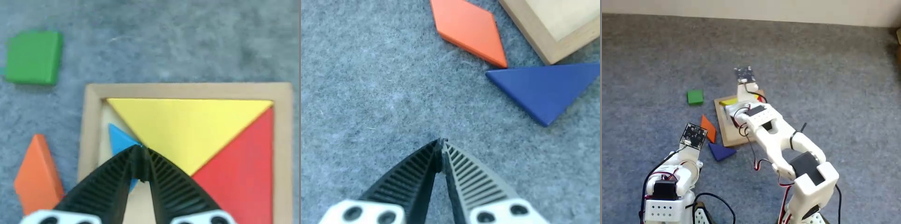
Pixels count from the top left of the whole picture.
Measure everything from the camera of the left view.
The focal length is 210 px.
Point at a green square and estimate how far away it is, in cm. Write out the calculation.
Location: (33, 57)
Opposite edges: (32, 83), (36, 31)
Apparent size = √((36 − 32)² + (83 − 31)²) = 52 px
Physical size ≈ 3.5 cm
Distance from the camera = focal length × physical size ÷ apparent size = 210 × 3.5 ÷ 52 = 14.1 cm
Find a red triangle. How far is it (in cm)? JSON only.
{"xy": [243, 172], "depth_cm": 11.1}
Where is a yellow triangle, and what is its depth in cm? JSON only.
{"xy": [187, 126], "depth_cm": 11.8}
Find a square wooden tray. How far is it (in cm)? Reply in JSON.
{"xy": [187, 89], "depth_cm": 12.0}
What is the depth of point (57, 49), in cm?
13.9
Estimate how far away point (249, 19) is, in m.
0.13
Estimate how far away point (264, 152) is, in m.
0.11
